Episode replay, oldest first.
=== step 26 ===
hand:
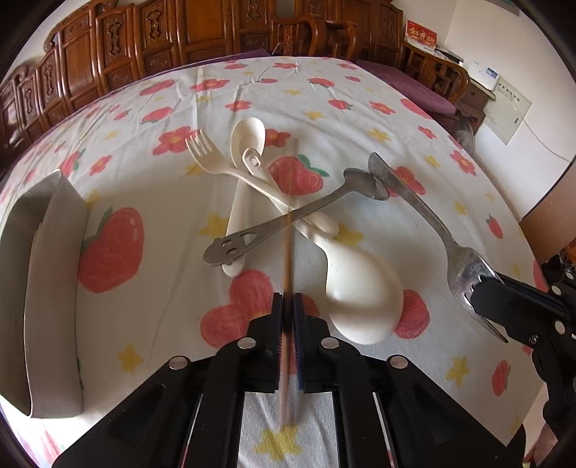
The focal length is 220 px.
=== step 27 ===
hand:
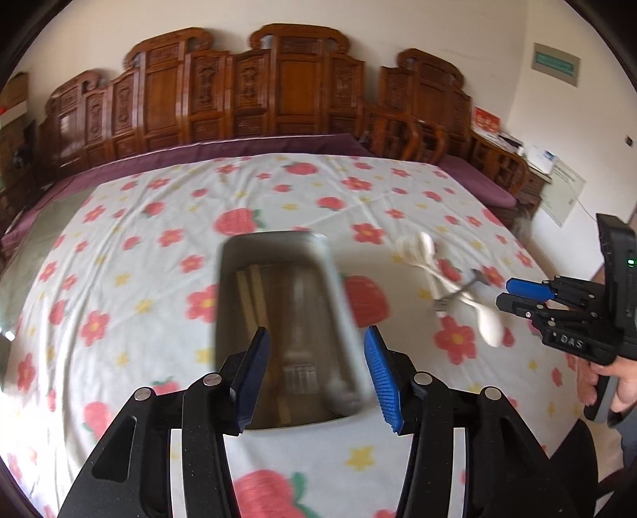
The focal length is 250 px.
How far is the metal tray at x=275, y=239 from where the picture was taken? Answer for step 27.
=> 28.7cm
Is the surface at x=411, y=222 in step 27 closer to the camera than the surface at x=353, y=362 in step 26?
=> no
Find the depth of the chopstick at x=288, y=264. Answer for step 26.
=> 14.3cm
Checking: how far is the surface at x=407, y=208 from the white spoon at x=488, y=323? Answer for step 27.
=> 28.8cm
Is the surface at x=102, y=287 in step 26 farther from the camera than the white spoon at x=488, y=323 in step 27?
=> no
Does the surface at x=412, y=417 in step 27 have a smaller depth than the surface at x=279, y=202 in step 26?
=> yes
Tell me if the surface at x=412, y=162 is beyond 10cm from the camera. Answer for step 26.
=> yes
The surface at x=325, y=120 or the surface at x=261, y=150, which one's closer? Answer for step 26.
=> the surface at x=261, y=150
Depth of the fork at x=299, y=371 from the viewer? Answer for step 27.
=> 22.5cm
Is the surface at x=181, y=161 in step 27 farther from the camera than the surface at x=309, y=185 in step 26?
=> yes
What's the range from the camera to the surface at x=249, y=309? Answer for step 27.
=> 26.6cm
